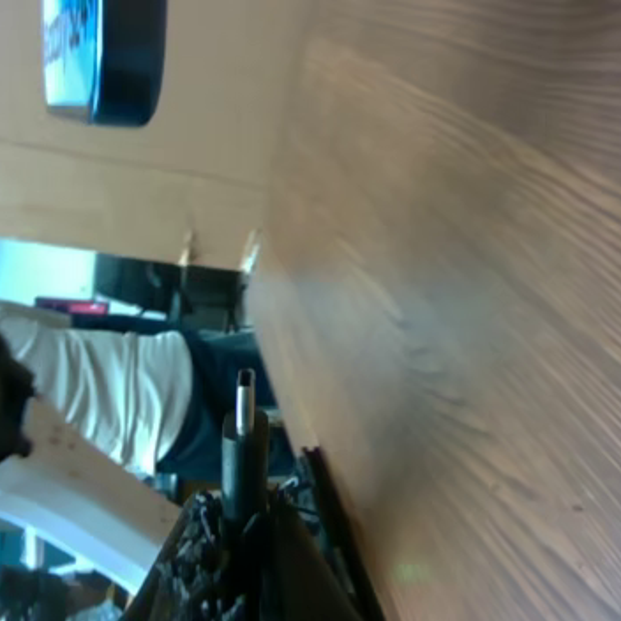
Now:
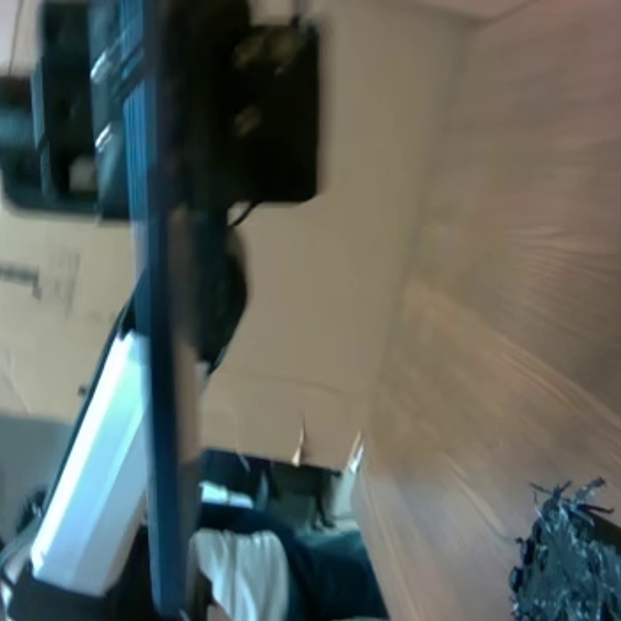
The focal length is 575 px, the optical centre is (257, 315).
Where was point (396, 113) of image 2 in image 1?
out of view
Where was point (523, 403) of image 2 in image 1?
[433, 163]
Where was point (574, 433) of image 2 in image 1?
[492, 190]
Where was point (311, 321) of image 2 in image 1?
[193, 95]
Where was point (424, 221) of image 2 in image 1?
out of view
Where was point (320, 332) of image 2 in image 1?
[204, 108]
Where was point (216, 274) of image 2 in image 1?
moved
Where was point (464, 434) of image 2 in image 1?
[363, 213]
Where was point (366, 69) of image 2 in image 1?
out of view
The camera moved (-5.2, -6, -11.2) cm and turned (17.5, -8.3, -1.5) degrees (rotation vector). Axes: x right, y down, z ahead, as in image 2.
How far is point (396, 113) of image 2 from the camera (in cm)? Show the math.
In image 1: out of view, so can't triangulate
Estimated depth ≈ 86.2 cm
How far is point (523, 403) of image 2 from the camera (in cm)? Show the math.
In image 1: (433, 163)
Lens distortion: small
Without the rotation = (433, 163) rotated by (-17.5, 8.3, 1.5) degrees = (524, 345)
Parallax in y = 345 − 403 = -58 px
Pixels from centre = 345 − 315 = 30 px
Depth = (focal length × move down − pixels from centre × move ahead) / parallax = (575 × (-6) − 30 × (-11.2)) / (-58) = (-3450 − (-336)) / (-58) = -3114 / (-58) = 53.7 cm
